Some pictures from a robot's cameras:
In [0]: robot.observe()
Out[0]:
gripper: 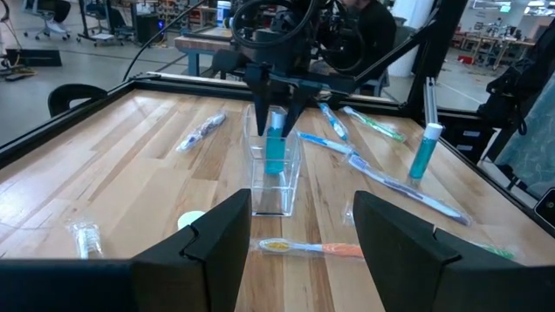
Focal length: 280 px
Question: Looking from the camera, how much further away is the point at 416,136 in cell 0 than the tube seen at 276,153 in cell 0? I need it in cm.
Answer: about 23.3 cm

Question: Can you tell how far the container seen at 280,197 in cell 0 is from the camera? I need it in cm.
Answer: about 38.1 cm

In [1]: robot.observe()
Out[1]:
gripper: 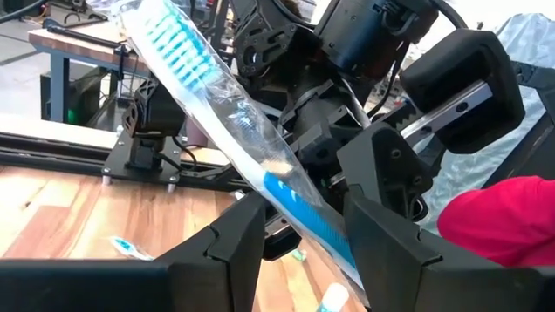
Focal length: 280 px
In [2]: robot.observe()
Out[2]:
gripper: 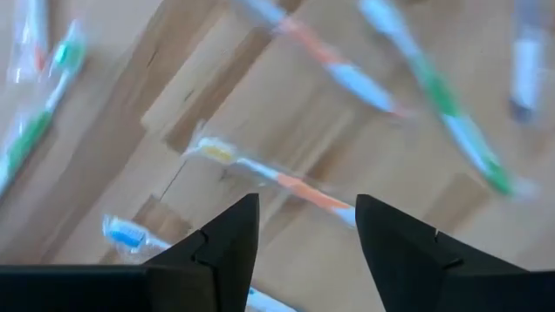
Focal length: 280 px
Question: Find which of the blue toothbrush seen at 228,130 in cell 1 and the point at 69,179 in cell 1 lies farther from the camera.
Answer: the point at 69,179 in cell 1

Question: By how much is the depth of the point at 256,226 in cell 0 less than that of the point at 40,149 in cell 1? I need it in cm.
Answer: 16.4 cm

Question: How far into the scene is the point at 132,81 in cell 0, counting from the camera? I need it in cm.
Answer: about 71.4 cm

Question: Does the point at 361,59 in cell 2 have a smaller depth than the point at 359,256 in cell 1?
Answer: nope

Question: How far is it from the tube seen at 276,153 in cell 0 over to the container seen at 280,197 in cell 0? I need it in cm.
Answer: about 6.3 cm

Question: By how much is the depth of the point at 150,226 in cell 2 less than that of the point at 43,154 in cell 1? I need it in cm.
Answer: 24.3 cm

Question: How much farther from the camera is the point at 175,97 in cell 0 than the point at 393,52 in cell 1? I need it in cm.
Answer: 47.5 cm

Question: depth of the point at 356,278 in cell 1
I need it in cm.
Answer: about 10.8 cm

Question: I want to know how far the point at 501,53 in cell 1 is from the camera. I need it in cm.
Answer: about 12.7 cm

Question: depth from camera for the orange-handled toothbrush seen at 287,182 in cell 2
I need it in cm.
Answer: about 23.6 cm

